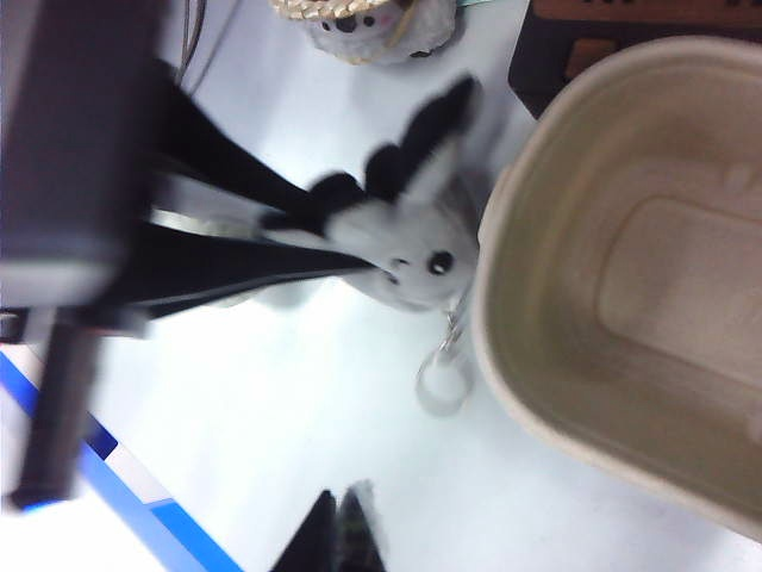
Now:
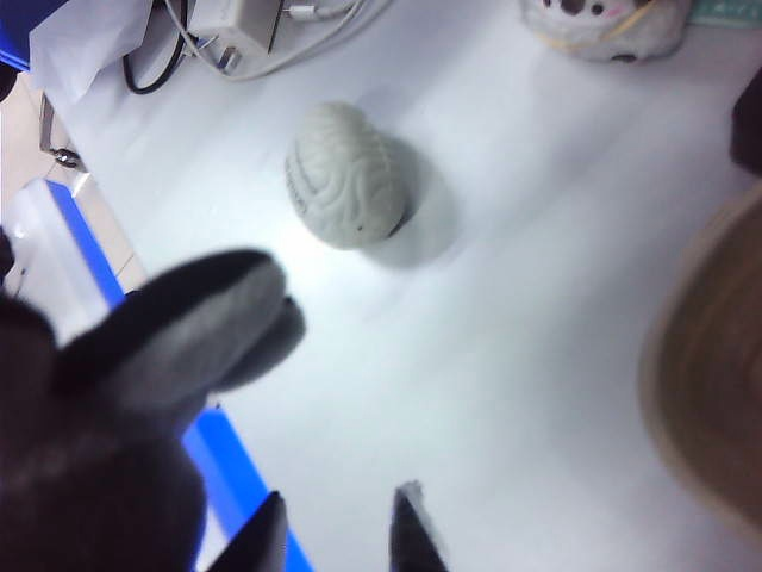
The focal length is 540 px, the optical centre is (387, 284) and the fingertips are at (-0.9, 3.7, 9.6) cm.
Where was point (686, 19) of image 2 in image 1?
[457, 4]
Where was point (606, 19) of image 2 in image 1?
[382, 27]
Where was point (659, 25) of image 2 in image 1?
[427, 20]
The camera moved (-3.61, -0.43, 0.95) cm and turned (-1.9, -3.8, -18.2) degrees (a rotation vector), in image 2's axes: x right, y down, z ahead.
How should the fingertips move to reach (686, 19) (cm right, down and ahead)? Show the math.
Same point in image 1: (457, 4)
Lens distortion: small
Without the rotation = (457, 4) rotated by (1.9, 3.8, 18.2) degrees = (585, 19)
Shift in x = 585 - 686 = -101 px
Pixels from centre = 585 - 387 = 198 px
Depth = (focal length * move right - pixels from centre * move ahead) / shift = (540 * (-3.61) - 198 * 0.95) / (-101) = (-1949.4 - 188.1) / (-101) = -2137.5 / (-101) = 21.2 cm
Right of the camera = (x - centre x) * depth / focal length = (686 - 387) * 21.2 / 540 = 11.7 cm
Down from the camera = (y - centre y) * depth / focal length = (19 - 284) * 21.2 / 540 = -10.4 cm
From the fingertips = (right, down, depth) - fingertips = (11.7, -10.4, 21.2) - (-0.9, 3.7, 9.6) = (12.6, -14.1, 11.6) cm
If I closed now, would that point be between the fingertips? no
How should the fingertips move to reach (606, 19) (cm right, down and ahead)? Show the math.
Same point in image 1: (382, 27)
Lens distortion: small
Without the rotation = (382, 27) rotated by (1.9, 3.8, 18.2) degrees = (503, 21)
Shift in x = 503 - 606 = -103 px
Pixels from centre = 503 - 387 = 116 px
Depth = (focal length * move right - pixels from centre * move ahead) / shift = (540 * (-3.61) - 116 * 0.95) / (-103) = (-1949.4 - 110.2) / (-103) = -2059.6 / (-103) = 20.0 cm
Right of the camera: about 8.0 cm
Down from the camera: about -9.7 cm
From the fingertips = (right, down, depth) - fingertips = (8.0, -9.7, 20.0) - (-0.9, 3.7, 9.6) = (8.9, -13.4, 10.4) cm
If I closed now, would that point be between the fingertips? no
